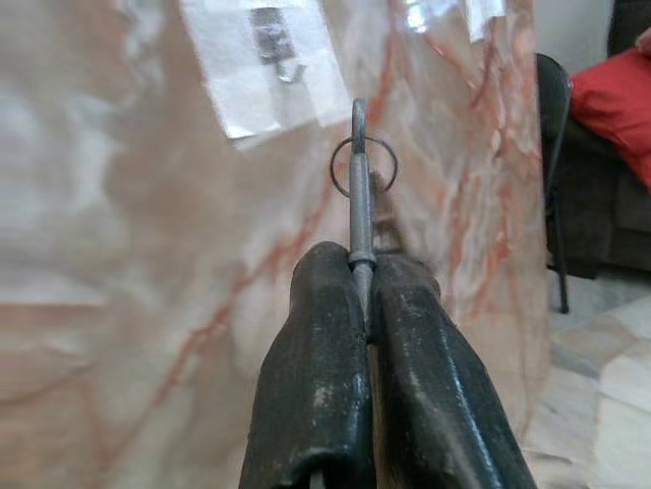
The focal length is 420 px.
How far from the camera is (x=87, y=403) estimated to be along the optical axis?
158 millimetres

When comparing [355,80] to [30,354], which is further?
[355,80]

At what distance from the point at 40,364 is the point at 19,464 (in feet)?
0.114

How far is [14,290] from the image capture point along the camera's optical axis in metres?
0.136

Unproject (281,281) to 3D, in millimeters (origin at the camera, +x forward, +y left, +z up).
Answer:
(230, 27, -21)

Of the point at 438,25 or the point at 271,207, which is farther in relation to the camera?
the point at 438,25

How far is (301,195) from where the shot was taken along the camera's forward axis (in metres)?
0.235

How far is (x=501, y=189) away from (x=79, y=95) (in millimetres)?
453

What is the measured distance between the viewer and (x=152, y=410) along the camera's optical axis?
0.586 feet

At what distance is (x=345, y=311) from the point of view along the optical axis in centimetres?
6.7

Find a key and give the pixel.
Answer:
(356, 195)

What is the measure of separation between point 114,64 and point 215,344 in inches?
5.09

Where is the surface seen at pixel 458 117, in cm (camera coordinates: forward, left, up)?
(37.9, -12.0, 11.7)

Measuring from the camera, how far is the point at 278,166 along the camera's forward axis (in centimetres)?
22.0

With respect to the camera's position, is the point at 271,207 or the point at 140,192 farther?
the point at 271,207

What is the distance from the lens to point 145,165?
16.6 cm

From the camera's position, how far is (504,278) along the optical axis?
52.2cm

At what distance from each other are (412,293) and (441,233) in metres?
0.317
